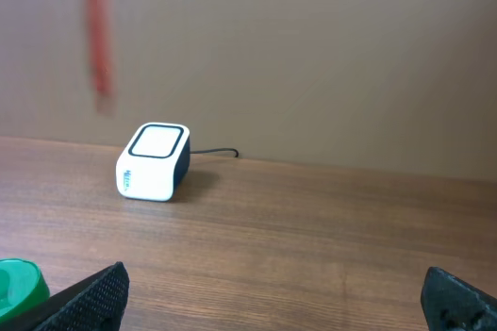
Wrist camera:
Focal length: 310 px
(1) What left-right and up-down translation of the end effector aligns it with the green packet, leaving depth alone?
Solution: left: 0.179 m, down: 0.089 m
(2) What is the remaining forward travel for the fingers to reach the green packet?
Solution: 0.081 m
